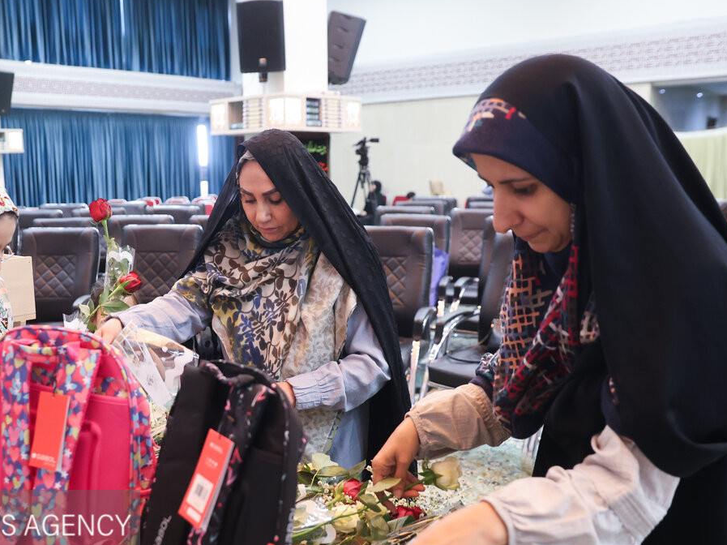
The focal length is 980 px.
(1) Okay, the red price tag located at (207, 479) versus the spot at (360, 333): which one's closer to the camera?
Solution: The red price tag located at (207, 479).
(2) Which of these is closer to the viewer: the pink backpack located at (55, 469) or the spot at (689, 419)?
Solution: The spot at (689, 419).
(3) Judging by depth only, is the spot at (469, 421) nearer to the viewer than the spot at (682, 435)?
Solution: No.
